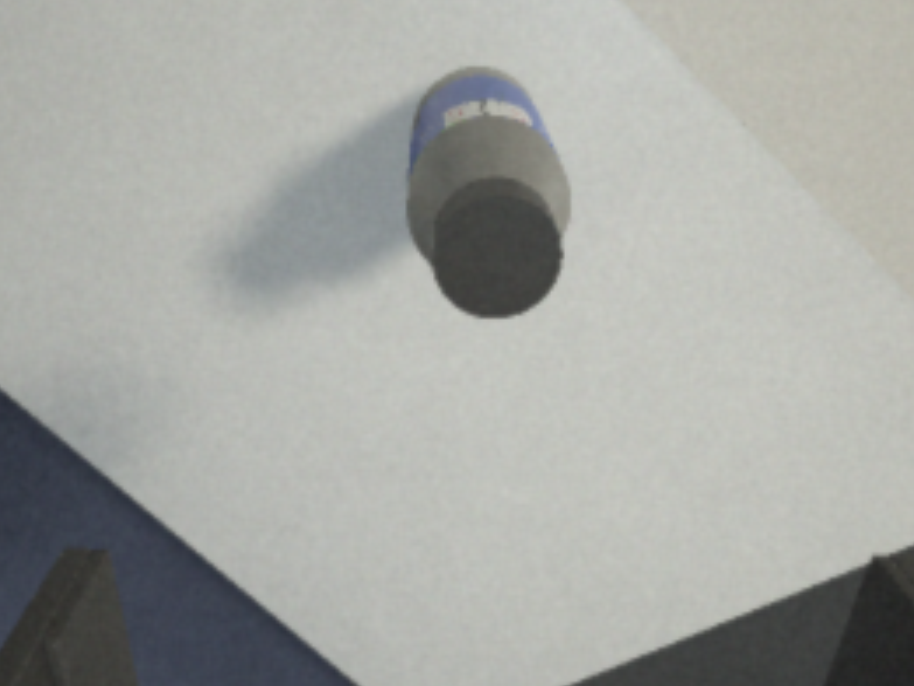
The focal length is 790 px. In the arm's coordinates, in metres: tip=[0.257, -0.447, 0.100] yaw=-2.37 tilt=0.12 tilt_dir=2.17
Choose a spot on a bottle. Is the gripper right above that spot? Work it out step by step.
Bottle: at (488, 194)
Where the gripper would land: (458, 254)
Error right in the picture ~ 0.006 m
Error up in the picture ~ 0.014 m
Picture right, in the arm's axes = (cos(yaw), sin(yaw)) = (cos(-2.37), sin(-2.37)) = (-0.717, -0.697)
Picture up, in the arm's axes = (-sin(yaw), cos(yaw)) = (0.697, -0.717)
Move = error right * picture right + error up * picture up = 0.006 * (-0.717, -0.697) + 0.014 * (0.697, -0.717) = (0.005, -0.014) m
Goal = tip + move = (0.257, -0.447) + (0.005, -0.014) = (0.262, -0.461) m
Length of the move = sqrt(0.005**2 + (-0.014)**2) = 0.015 m
Lined up (within 0.02 m)? 0.015 < 0.02, so yes
